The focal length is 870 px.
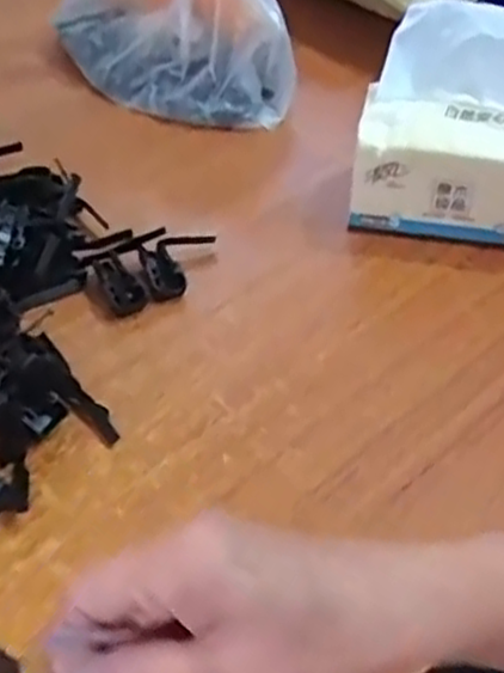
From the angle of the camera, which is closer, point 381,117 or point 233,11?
point 381,117

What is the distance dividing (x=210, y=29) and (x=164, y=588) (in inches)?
19.13

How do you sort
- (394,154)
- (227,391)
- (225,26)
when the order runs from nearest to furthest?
(227,391)
(394,154)
(225,26)

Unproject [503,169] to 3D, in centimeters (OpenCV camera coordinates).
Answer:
(15.4, -10.2, 51.7)

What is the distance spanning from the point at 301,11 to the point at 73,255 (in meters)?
0.418

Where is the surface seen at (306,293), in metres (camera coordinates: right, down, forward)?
(0.034, -0.027, 0.527)

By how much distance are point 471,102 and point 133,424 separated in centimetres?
29.2

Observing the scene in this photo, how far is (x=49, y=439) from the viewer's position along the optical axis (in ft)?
1.468

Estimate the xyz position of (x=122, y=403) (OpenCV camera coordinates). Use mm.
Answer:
(-67, 34, 459)

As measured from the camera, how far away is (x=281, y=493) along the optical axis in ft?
1.380

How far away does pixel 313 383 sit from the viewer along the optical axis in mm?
473

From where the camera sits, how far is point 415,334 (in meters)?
0.504

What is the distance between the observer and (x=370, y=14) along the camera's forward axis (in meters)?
0.806

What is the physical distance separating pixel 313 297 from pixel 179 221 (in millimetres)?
118

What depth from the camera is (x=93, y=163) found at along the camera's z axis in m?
0.623

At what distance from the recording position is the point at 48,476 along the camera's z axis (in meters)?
0.430

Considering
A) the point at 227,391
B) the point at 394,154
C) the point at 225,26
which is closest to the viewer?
the point at 227,391

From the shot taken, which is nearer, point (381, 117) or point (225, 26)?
point (381, 117)

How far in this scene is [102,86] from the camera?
2.318ft

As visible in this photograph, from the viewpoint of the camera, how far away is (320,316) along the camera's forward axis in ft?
1.673

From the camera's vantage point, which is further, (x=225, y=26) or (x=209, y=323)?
(x=225, y=26)

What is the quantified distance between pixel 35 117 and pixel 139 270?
21.0 cm

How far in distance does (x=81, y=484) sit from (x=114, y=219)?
0.229 m
